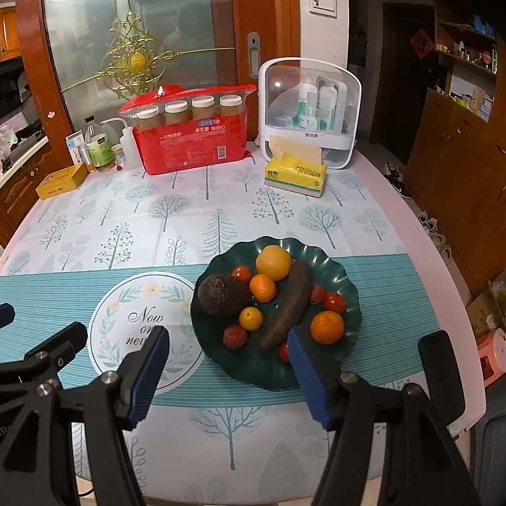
If a hand at the photo's centre retreats from the red cherry tomato at pixel (334, 303), does it go right or left? Answer: Left
In the camera image, which one lacks the other on its left side: the red cherry tomato at pixel (334, 303) or the avocado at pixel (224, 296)? Answer: The avocado
Would the right arm have the shorter reach to the yellow box at pixel (66, 180), if arms stood at the photo's left and right edges? Answer: No
